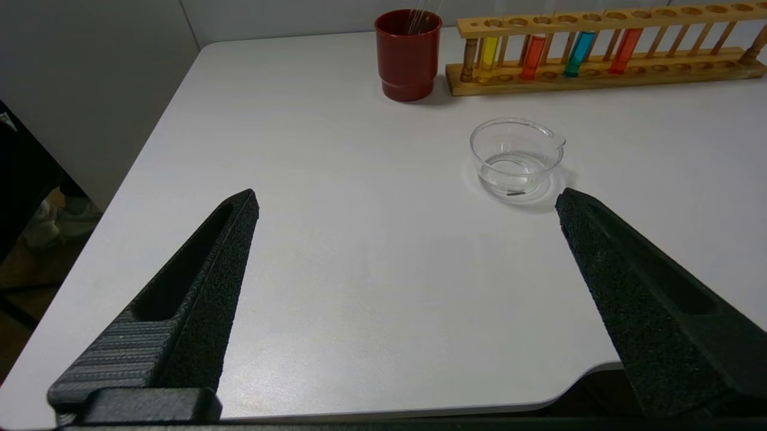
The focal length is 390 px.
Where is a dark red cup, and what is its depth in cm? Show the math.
Position in the image: (408, 51)
Edges: (377, 55), (437, 55)
Size in pixels = 437 - 377 = 60 px
Real size: about 7.3 cm
Distance from the camera = focal length * real size / size in pixels = 390 * 7.3 / 60 = 47.5 cm
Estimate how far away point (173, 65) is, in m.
0.71
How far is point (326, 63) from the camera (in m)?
0.57
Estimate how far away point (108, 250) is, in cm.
36.4
